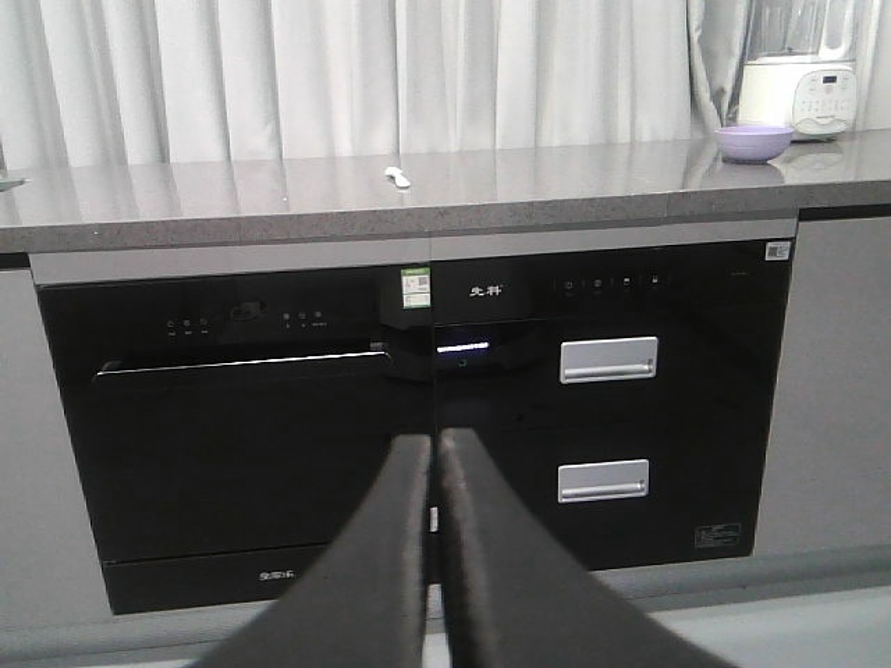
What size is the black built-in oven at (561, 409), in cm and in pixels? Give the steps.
Physical size ≈ 58.0 cm
Edges: (436, 416), (771, 400)
Apparent size = sqrt((771 - 436)^2 + (416 - 400)^2) = 335 px
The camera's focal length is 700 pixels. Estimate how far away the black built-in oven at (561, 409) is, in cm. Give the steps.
Distance = focal length * physical size / apparent size = 700 * 58.0 / 335 = 121.2 cm
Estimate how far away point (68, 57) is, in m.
1.535
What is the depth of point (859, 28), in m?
1.616
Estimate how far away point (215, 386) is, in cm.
110.2
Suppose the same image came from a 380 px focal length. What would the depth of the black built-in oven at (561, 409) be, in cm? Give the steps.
Distance = focal length * physical size / apparent size = 380 * 58.0 / 335 = 65.8 cm
